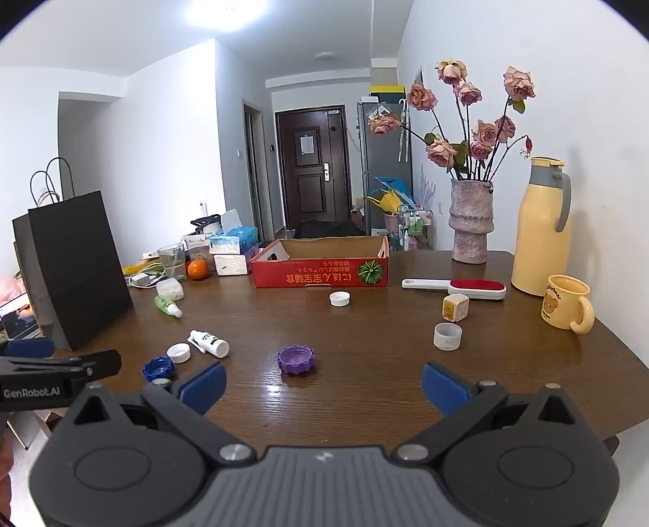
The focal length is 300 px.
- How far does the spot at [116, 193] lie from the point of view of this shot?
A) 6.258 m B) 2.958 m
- B
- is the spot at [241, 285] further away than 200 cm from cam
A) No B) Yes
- A
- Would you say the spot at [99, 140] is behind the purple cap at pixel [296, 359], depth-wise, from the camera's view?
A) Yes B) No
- A
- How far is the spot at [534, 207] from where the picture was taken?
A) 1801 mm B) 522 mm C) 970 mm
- B
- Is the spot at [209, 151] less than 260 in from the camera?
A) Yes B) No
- A
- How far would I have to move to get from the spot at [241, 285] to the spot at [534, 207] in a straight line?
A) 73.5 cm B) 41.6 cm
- A
